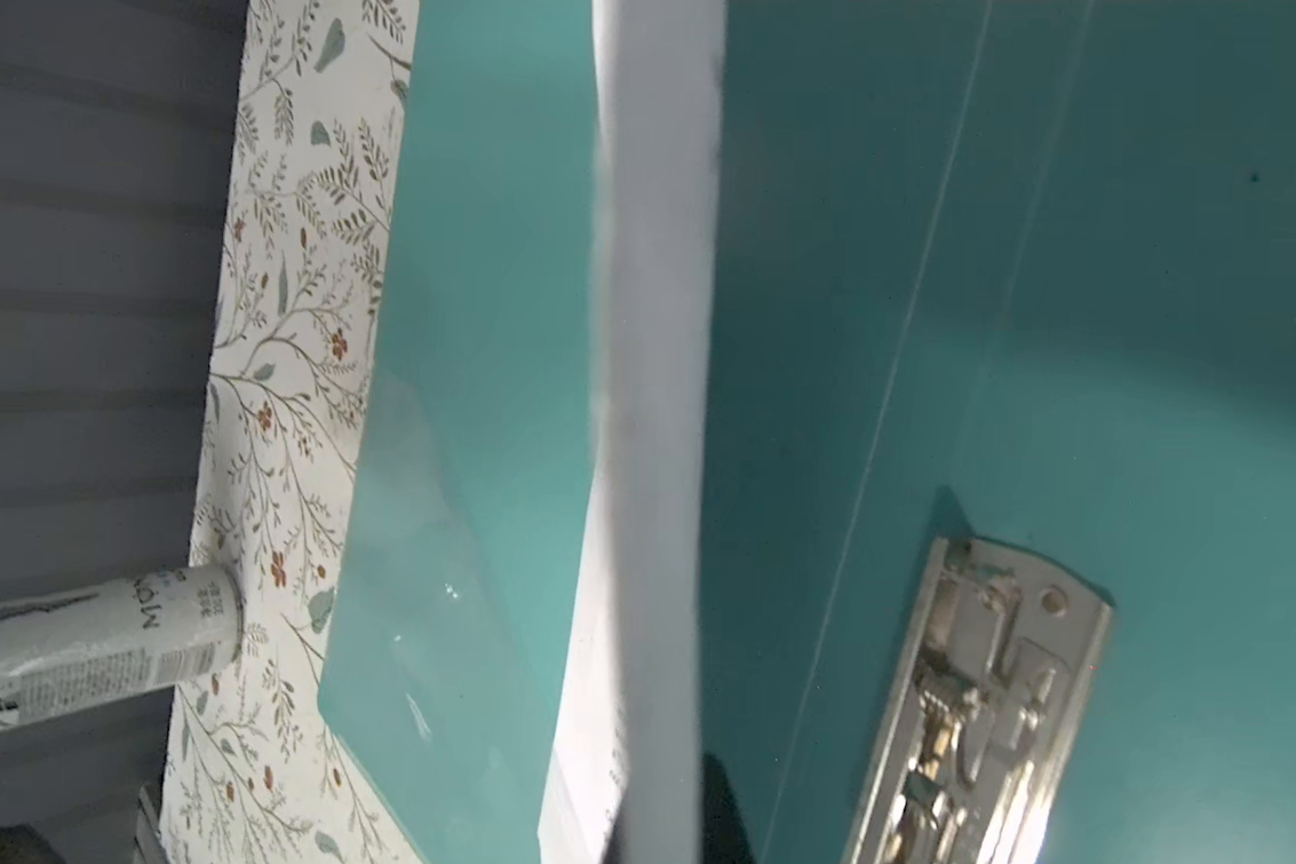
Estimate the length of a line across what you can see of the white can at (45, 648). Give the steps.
True size: about 5.3 cm
Edges: (37, 600), (58, 717)
Size in the image = sqrt((58 - 37)^2 + (717 - 600)^2) = 119 px
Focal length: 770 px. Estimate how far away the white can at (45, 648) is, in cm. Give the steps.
Depth = focal length * true size / size in the image = 770 * 5.3 / 119 = 34.3 cm
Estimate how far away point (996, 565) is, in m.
0.163
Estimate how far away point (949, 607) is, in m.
0.168
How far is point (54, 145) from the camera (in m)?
0.429
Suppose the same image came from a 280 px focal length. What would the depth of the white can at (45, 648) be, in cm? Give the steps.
Depth = focal length * true size / size in the image = 280 * 5.3 / 119 = 12.5 cm
